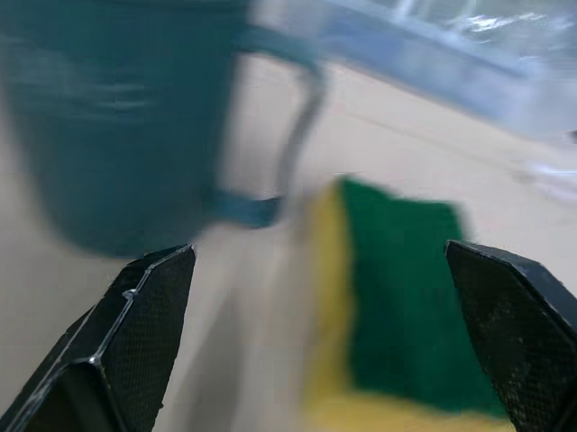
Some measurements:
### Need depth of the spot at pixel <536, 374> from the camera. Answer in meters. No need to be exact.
I'd say 0.06 meters.

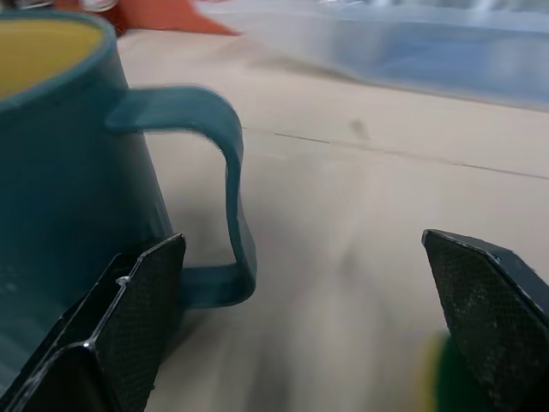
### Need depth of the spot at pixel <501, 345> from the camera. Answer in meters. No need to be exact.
I'd say 0.07 meters.

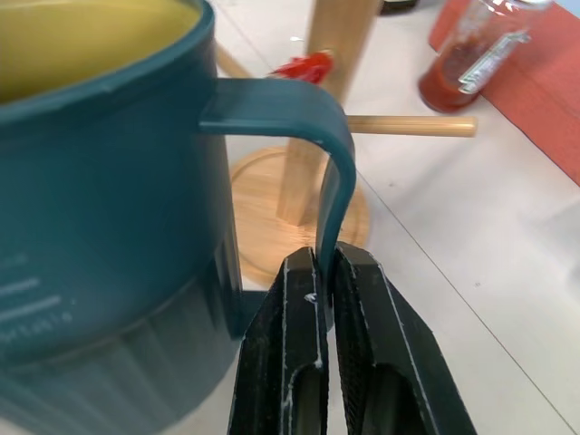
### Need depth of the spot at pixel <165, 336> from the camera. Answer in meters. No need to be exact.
I'd say 0.08 meters.

